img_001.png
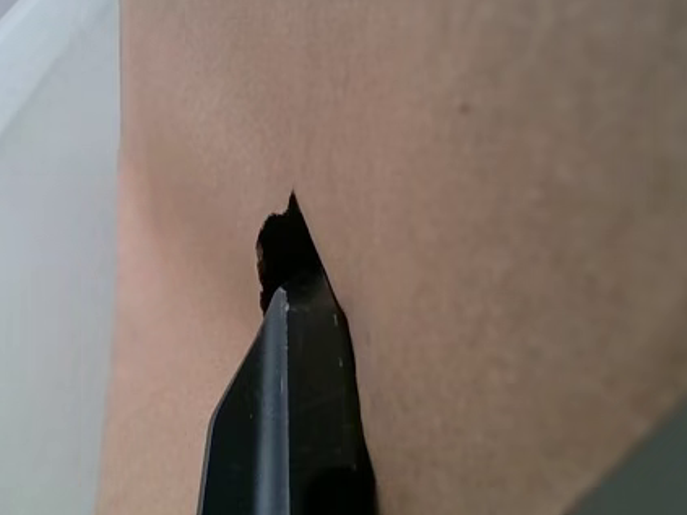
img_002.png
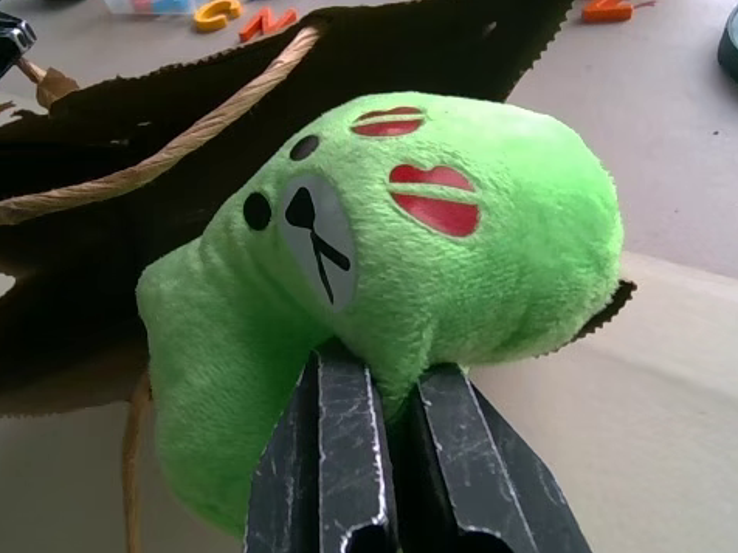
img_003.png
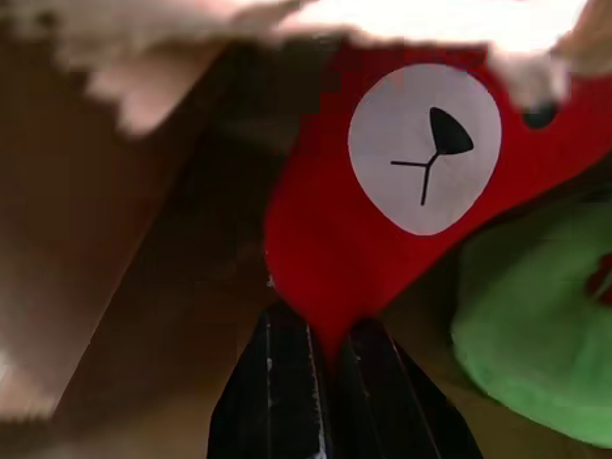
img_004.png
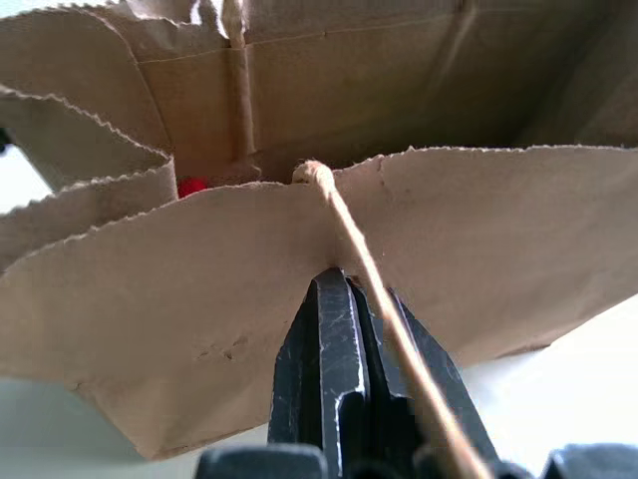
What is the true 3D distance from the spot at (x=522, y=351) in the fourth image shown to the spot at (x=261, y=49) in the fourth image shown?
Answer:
216 mm
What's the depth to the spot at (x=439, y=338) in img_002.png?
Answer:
81 mm
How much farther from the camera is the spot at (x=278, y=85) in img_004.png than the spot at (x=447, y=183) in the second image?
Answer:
105 mm
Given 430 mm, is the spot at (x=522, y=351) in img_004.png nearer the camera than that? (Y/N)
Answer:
Y
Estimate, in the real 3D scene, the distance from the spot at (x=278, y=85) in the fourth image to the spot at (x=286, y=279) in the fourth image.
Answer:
127 mm
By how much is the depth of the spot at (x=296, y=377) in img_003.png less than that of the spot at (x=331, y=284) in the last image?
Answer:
21 mm
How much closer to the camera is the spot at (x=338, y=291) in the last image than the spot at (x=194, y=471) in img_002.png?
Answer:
23 mm
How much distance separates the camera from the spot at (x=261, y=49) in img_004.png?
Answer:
178 mm
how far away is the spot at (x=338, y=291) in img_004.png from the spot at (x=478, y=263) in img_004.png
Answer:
64 mm
